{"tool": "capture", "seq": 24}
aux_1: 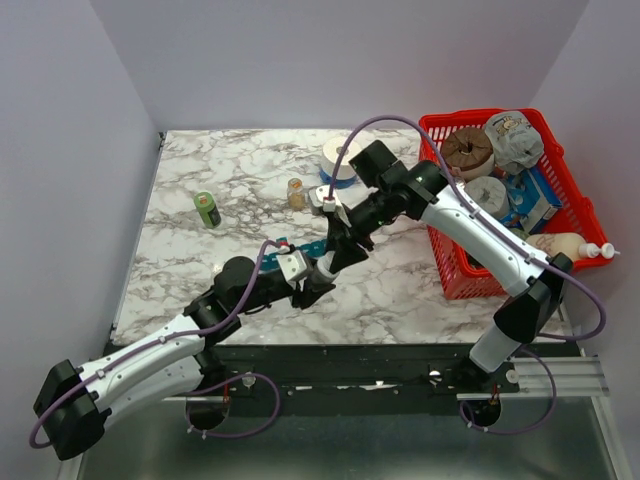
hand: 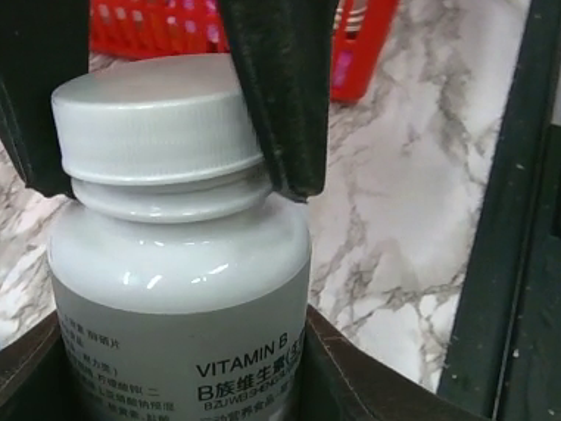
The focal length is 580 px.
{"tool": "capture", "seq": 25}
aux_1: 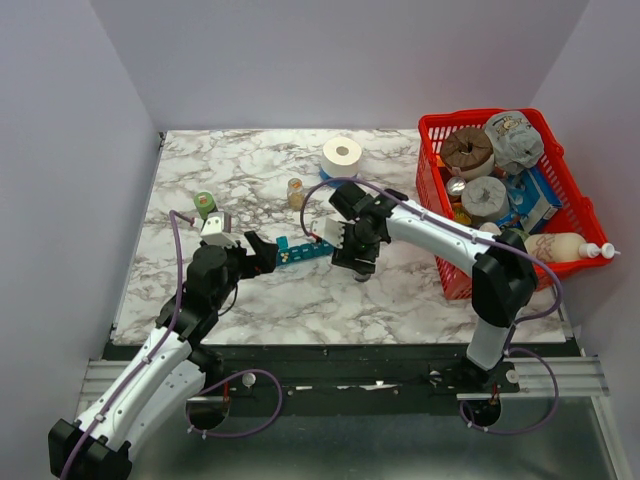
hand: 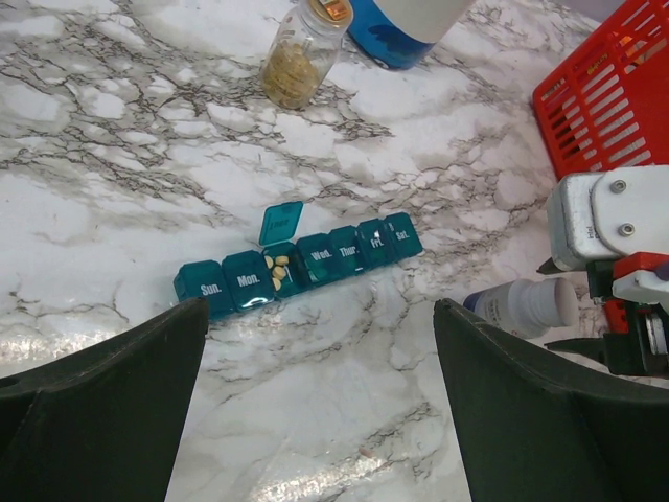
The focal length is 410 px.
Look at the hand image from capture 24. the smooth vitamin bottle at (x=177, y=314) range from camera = 89 millimeters
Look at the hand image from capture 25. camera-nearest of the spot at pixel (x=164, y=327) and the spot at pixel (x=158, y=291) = The spot at pixel (x=164, y=327)
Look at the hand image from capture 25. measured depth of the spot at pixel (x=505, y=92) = 536 millimeters
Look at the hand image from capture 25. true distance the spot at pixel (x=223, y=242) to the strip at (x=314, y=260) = 70 millimeters
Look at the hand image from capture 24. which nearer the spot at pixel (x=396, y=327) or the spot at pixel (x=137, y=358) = The spot at pixel (x=137, y=358)
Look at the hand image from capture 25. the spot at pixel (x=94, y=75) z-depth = 299 millimeters
